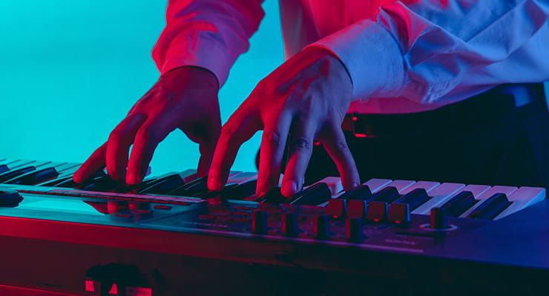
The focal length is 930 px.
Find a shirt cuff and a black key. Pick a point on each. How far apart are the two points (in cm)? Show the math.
Shirt cuff: pixel (368, 58), depth ~ 117.4 cm
Black key: pixel (34, 176), depth ~ 121.7 cm
Offset across the image ~ 45.6 cm
Depth offset = 121.7 - 117.4 = 4.3 cm
Distance = sqrt(offset across the image**2 + depth offset**2) = sqrt(45.6**2 + 4.3**2) = 45.8 cm
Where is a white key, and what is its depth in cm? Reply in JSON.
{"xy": [487, 196], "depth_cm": 104.3}
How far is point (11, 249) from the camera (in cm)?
95.7
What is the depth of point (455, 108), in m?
1.528
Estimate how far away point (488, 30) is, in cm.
127.0
